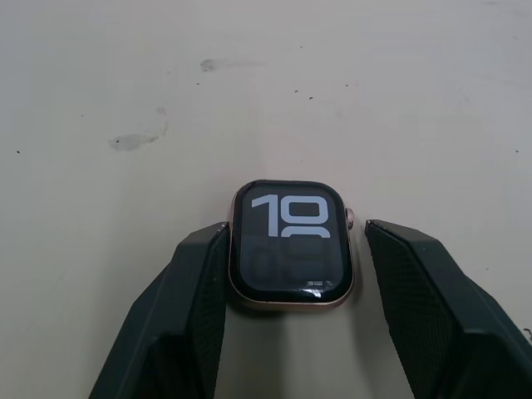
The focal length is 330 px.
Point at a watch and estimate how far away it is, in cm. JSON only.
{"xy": [291, 262], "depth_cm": 9.1}
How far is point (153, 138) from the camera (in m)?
0.127
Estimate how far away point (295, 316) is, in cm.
9.3
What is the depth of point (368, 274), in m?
0.100
